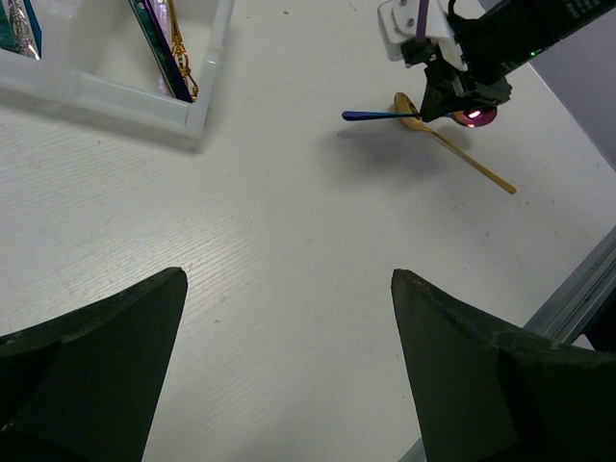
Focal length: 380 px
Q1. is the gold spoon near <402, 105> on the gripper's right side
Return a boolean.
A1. true

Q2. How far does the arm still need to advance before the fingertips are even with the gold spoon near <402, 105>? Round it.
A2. About 35 centimetres along the axis.

